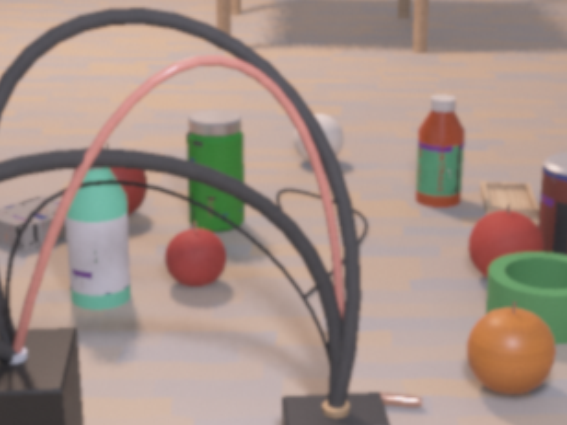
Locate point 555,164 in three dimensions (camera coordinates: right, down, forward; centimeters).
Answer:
(28.0, -4.9, 115.7)

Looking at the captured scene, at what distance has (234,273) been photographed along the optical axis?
1.170 m

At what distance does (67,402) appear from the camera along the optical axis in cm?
78.2

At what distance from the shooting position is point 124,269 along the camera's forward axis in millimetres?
1090

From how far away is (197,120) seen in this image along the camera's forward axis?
124.6 cm

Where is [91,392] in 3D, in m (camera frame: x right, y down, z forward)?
(-0.154, 0.146, 0.936)

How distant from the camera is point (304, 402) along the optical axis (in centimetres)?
84.9

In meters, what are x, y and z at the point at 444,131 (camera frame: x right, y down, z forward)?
(0.189, -0.095, 1.330)

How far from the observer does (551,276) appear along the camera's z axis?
1.084 meters

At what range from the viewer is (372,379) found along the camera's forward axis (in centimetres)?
95.2

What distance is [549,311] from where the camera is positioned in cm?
100.1

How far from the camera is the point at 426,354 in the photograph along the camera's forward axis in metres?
0.996

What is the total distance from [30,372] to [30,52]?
220 mm
